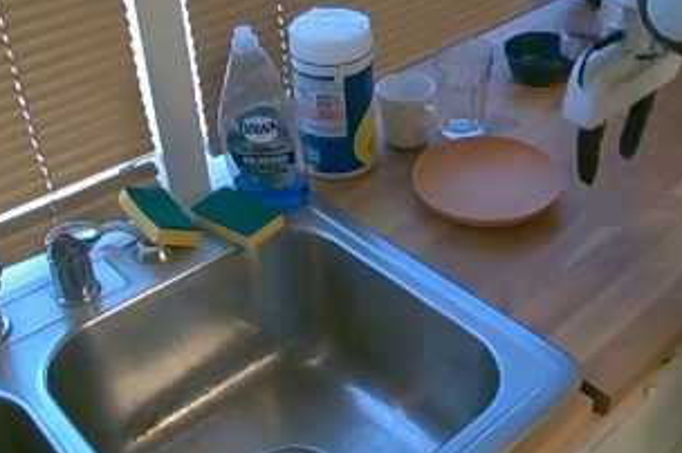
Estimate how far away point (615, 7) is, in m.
0.94
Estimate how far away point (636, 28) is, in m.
0.94
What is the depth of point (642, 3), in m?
0.82
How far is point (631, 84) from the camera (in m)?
0.99
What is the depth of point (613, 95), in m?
0.97
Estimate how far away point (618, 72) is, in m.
0.96
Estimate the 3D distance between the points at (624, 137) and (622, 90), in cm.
13.0
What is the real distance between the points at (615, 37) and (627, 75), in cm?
5.4
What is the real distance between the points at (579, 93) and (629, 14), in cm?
9.5
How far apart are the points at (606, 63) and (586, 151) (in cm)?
13.0
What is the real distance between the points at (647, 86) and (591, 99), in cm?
11.8
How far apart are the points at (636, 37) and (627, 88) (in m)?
0.07
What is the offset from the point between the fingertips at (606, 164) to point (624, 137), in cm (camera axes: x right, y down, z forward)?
2.6, -3.2, 1.8
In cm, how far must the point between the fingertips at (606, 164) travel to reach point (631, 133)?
5.0
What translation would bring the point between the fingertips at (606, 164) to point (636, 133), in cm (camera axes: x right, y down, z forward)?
3.6, -3.7, 0.3
